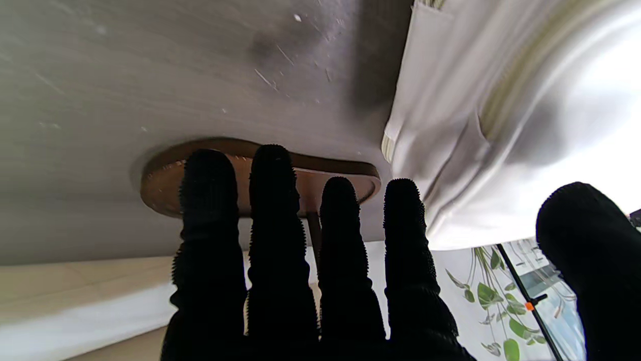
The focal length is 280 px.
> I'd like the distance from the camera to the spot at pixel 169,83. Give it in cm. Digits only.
15
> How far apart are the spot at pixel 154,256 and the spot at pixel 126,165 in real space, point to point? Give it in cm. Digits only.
26
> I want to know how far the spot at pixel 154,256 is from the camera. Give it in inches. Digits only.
16
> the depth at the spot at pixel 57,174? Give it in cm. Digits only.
19
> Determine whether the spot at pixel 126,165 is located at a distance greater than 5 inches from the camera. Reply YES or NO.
YES
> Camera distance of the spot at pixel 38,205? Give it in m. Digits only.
0.22
